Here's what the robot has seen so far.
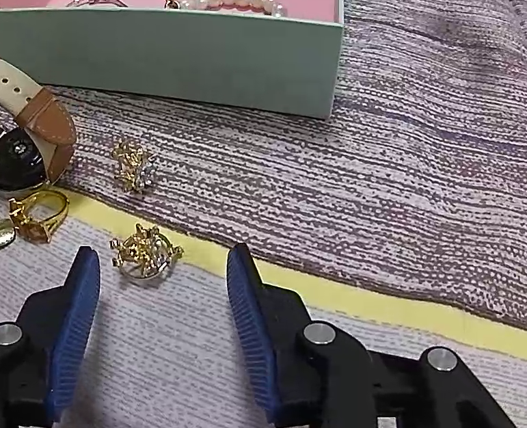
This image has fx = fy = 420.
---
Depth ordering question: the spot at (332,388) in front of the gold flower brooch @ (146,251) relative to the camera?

Yes.

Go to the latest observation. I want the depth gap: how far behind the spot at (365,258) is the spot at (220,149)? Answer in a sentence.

Depth-wise, the spot at (220,149) exceeds the spot at (365,258) by 2.5 centimetres.

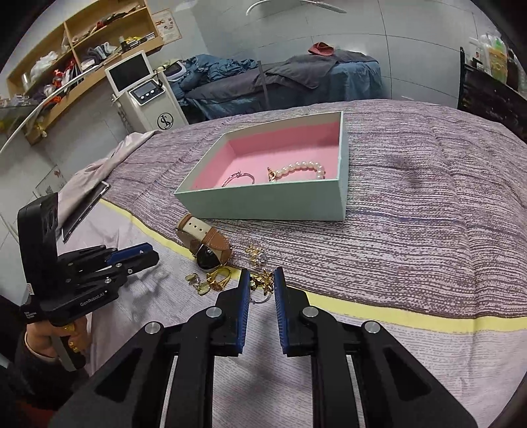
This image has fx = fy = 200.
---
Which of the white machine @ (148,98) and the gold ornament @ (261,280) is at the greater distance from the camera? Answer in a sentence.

Ranking the white machine @ (148,98) and the gold ornament @ (261,280) by depth, the farther comes out as the white machine.

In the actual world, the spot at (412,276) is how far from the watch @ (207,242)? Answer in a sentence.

The direct distance between the spot at (412,276) and the watch @ (207,242) works out to 16.9 centimetres.

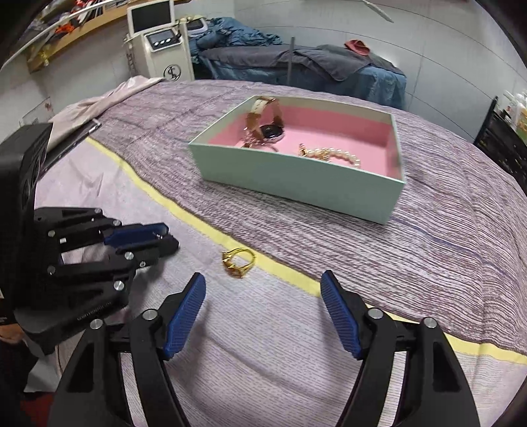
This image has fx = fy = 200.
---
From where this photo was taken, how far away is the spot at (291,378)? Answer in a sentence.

In camera coordinates, the spot at (291,378) has a depth of 8.9 centimetres.

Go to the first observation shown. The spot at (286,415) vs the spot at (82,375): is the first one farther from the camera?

No.

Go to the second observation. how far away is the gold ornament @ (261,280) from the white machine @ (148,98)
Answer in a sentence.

The Euclidean distance from the white machine @ (148,98) to the gold ornament @ (261,280) measures 154.1 centimetres.

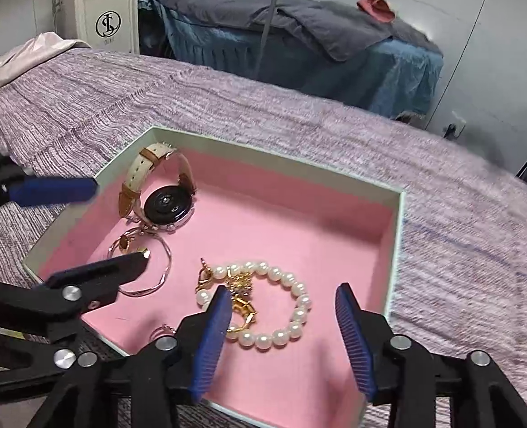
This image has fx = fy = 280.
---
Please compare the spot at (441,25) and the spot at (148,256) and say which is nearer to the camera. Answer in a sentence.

Between the spot at (148,256) and the spot at (441,25), the nearer to the camera turns out to be the spot at (148,256).

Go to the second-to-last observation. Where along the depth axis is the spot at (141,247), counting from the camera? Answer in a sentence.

The z-distance from the camera to the spot at (141,247) is 13.4 centimetres.

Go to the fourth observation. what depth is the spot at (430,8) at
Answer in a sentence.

Seen from the camera, the spot at (430,8) lies at a depth of 80.8 centimetres.

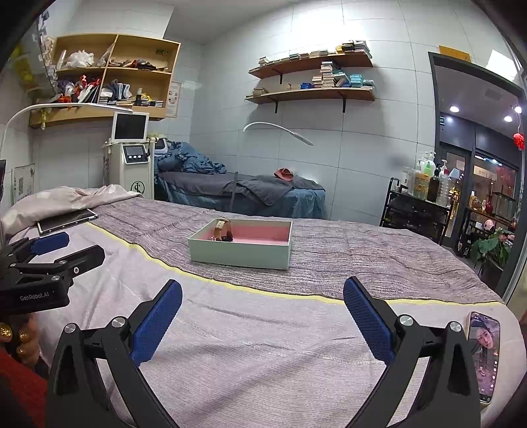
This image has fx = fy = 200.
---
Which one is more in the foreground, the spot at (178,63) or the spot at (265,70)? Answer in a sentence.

In this photo, of the spot at (178,63) and the spot at (265,70), the one closer to the camera is the spot at (265,70).

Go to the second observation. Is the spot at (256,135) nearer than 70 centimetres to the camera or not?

Yes.

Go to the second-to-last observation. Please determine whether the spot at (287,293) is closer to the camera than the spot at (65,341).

No.

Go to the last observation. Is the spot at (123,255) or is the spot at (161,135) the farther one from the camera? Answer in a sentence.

Comparing how far the spot at (123,255) and the spot at (161,135) are from the camera, the farther is the spot at (161,135).

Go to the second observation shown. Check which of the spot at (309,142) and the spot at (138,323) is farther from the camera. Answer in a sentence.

Between the spot at (309,142) and the spot at (138,323), the greater distance from the camera belongs to the spot at (309,142).

